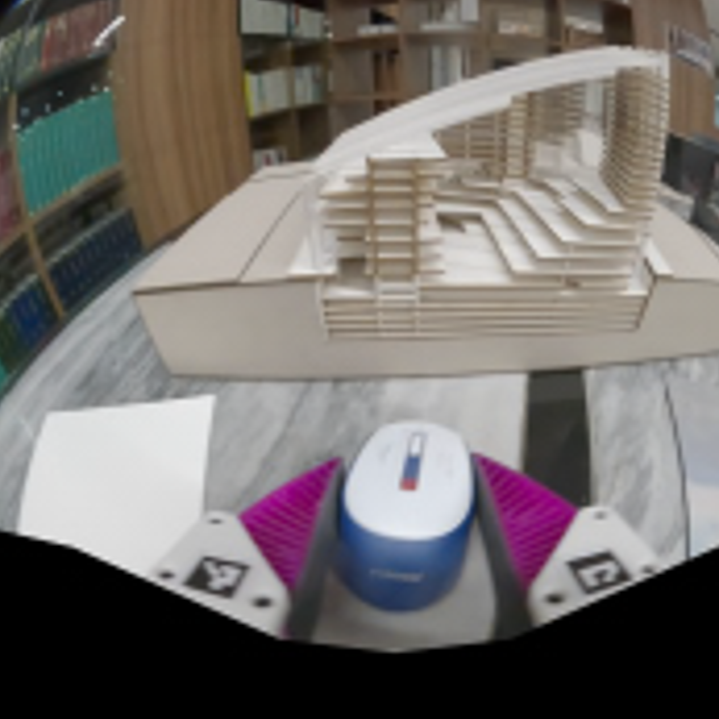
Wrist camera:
Question: how far is it the spot at pixel (459, 347) to the spot at pixel (455, 135)
Measure in cm.
Answer: 17.0 centimetres.

Question: how about the spot at pixel (309, 405), is it farther than 20 centimetres from the camera
Answer: Yes.

Question: In this picture, how far from the camera is the spot at pixel (459, 347) in cm?
Answer: 24.0 centimetres.

Question: Depth of the spot at pixel (475, 47) from the viewer in cm?
Answer: 183.4 centimetres.

Question: What distance is the spot at pixel (583, 384) from the camera at in cm?
Answer: 23.8 centimetres.

Question: Quick one: depth of the spot at pixel (367, 247) in cm?
Answer: 20.0 centimetres.

